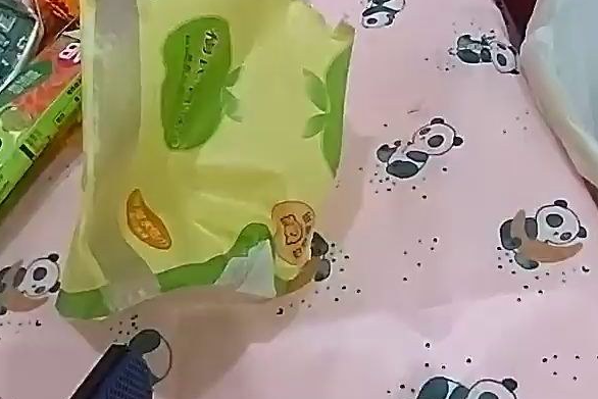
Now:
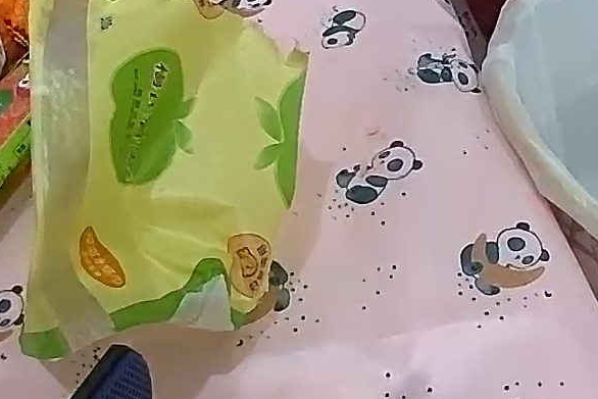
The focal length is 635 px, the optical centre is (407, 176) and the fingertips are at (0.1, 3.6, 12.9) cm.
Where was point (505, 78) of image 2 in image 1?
[545, 59]
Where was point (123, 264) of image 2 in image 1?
[170, 228]
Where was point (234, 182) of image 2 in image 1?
[281, 149]
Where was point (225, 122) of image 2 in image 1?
[272, 92]
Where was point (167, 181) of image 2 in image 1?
[214, 147]
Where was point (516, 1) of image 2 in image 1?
out of view
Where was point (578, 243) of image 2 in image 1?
out of view
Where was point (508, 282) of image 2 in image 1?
[547, 257]
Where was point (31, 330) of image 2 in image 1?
[75, 290]
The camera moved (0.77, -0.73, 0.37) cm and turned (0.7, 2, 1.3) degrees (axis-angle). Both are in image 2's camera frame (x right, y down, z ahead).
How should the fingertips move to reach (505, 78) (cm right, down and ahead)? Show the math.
In image 1: (545, 59)
Lens distortion: too large to triangulate
Estimated depth ≈ 29.8 cm
Right of the camera = (x - centre x) × depth / focal length = (505 - 407) × 29.8 / 635 = 4.6 cm
Down from the camera = (y - centre y) × depth / focal length = (78 - 176) × 29.8 / 635 = -4.6 cm
From the fingertips = (right, down, depth) - fingertips = (4.6, -4.6, 29.8) - (0.1, 3.6, 12.9) = (4.5, -8.2, 16.9) cm
Between the fingers? no
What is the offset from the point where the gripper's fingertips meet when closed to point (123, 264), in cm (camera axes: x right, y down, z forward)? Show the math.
In image 1: (170, 228)
Lens distortion: too large to triangulate
Estimated depth ≈ 17.5 cm
Right of the camera ≈ -8.5 cm
Down from the camera ≈ 2.6 cm
From the fingertips = (right, down, depth) - fingertips = (-8.5, 2.6, 17.5) - (0.1, 3.6, 12.9) = (-8.6, -1.0, 4.6) cm
Between the fingers? no
